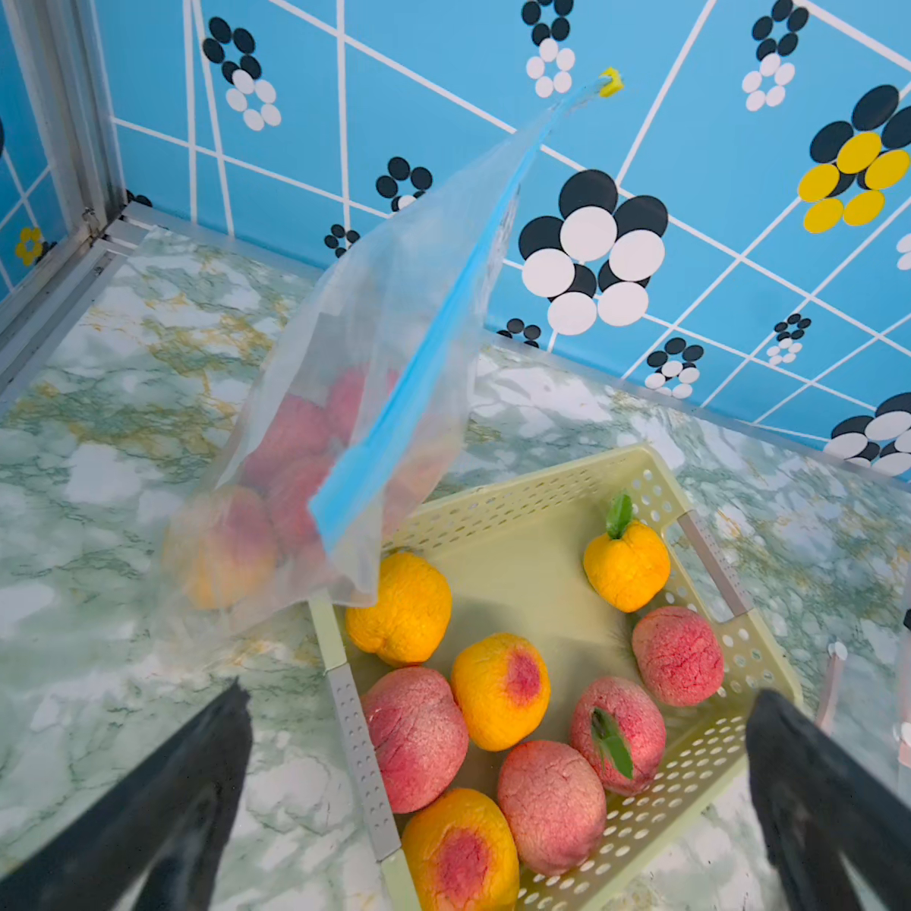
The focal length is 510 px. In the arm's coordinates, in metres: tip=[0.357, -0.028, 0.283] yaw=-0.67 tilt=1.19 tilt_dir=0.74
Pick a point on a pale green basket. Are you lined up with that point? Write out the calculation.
Pale green basket: at (503, 536)
Where the gripper would land if it went straight down: (308, 825)
Offset right in the picture: about 0.119 m
Offset up in the picture: about 0.190 m
Picture right, in the arm's axes = (cos(yaw), sin(yaw)) = (cos(-0.67), sin(-0.67)) = (0.784, -0.621)
Picture up, in the arm's axes = (-sin(yaw), cos(yaw)) = (0.621, 0.784)
Move = offset right * picture right + offset up * picture up = 0.119 * (0.784, -0.621) + 0.190 * (0.621, 0.784) = (0.211, 0.075) m
Goal = tip + move = (0.357, -0.028) + (0.211, 0.075) = (0.568, 0.047) m
Length of the move = sqrt(0.211^2 + 0.075^2) = 0.224 m
Lined up (within 0.02 m)? 0.224 >= 0.02, so no
